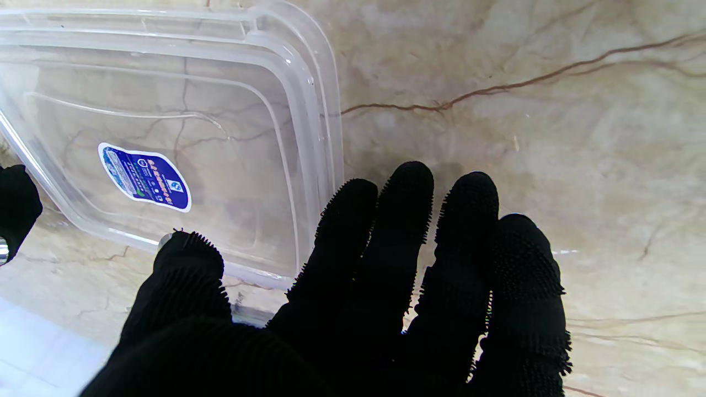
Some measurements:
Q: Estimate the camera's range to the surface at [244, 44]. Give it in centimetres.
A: Approximately 11.0 centimetres
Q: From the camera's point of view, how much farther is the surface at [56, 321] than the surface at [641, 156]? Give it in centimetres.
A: Approximately 42.4 centimetres
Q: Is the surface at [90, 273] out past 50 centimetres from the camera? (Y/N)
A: N
